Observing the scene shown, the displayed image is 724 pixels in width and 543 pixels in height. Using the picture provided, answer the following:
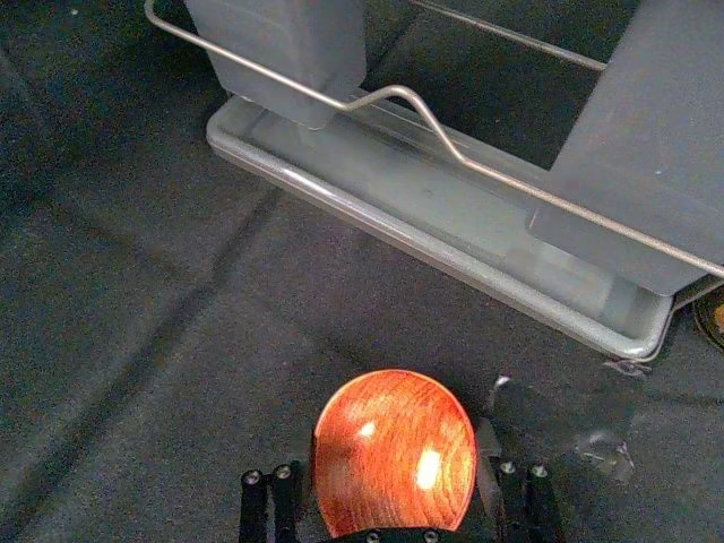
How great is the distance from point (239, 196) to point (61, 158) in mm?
107

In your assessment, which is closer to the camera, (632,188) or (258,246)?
(632,188)

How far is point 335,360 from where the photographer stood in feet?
0.660

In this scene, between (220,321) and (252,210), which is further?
(252,210)

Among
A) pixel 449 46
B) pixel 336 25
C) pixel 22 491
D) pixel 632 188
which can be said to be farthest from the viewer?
pixel 449 46

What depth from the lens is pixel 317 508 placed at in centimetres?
16.3

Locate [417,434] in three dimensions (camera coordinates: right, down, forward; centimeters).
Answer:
(2.1, 6.1, 16.6)

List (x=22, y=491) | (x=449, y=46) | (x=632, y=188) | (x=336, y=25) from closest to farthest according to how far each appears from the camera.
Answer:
(x=632, y=188) → (x=336, y=25) → (x=22, y=491) → (x=449, y=46)

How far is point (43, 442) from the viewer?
19.6 cm

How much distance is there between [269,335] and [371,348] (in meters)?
0.048

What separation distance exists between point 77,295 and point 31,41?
0.189 m

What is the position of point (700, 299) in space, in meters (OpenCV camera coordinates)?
(0.146, 0.011, 0.190)

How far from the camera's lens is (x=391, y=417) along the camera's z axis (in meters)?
0.169

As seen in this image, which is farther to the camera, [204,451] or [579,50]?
[579,50]

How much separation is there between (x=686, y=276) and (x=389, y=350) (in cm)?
11.4

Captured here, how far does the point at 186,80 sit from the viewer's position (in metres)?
0.267

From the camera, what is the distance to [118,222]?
232 mm

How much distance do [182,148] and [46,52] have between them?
0.127 meters

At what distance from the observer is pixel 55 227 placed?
232 mm

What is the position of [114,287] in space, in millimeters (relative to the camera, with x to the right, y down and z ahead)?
(-122, 8, 219)

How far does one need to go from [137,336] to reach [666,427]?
23.6cm

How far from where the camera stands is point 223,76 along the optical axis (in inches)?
7.83

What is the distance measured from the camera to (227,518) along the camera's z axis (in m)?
0.180
